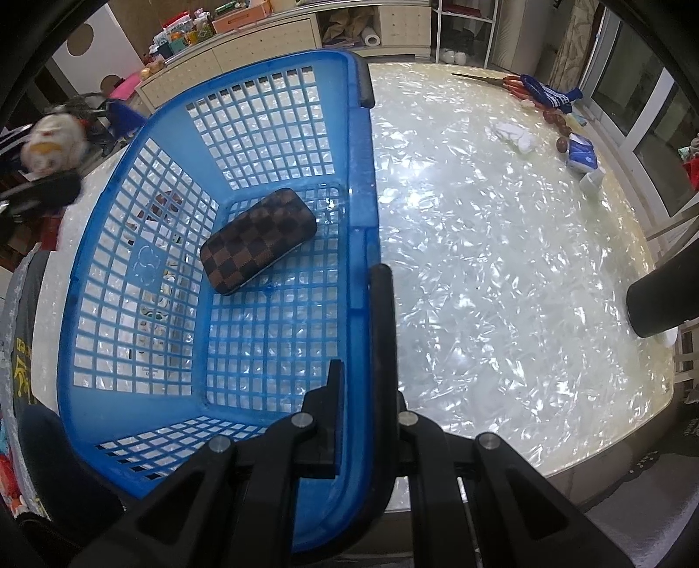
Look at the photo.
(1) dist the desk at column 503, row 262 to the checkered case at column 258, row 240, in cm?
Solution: The estimated distance from the checkered case at column 258, row 240 to the desk at column 503, row 262 is 21.6 cm.
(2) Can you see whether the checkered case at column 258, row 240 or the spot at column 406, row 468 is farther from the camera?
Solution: For the checkered case at column 258, row 240 versus the spot at column 406, row 468, the deeper object is the checkered case at column 258, row 240.
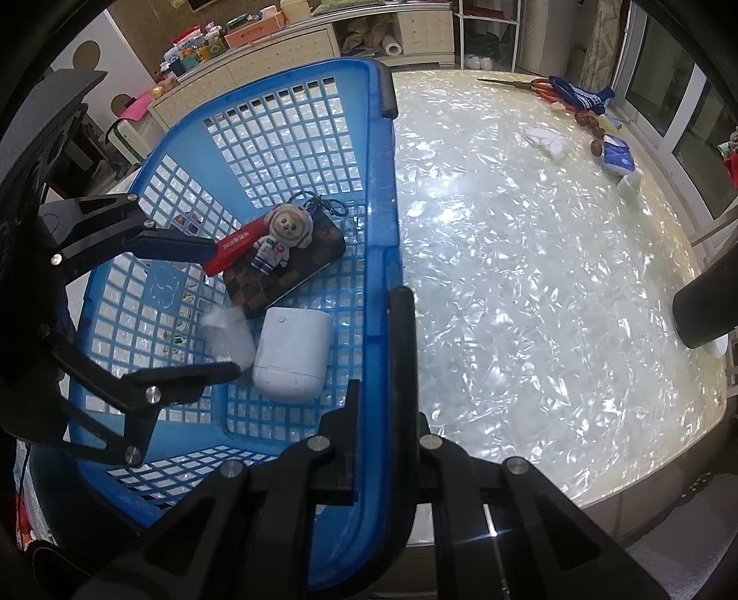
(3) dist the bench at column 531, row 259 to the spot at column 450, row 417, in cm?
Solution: The estimated distance from the spot at column 450, row 417 to the bench at column 531, row 259 is 14.9 cm.
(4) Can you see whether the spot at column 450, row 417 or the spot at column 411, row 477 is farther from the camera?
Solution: For the spot at column 450, row 417 versus the spot at column 411, row 477, the deeper object is the spot at column 450, row 417.
